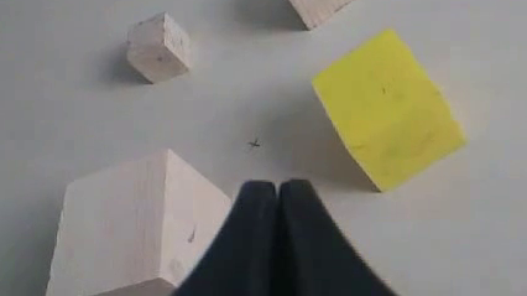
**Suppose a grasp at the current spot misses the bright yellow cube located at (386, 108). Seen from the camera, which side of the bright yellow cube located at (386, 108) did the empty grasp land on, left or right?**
left

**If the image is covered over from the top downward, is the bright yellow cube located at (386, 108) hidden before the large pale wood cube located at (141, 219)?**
yes

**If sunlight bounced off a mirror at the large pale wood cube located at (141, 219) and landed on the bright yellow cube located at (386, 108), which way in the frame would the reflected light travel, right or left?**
right

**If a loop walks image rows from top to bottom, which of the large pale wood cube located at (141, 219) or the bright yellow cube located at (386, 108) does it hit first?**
the bright yellow cube

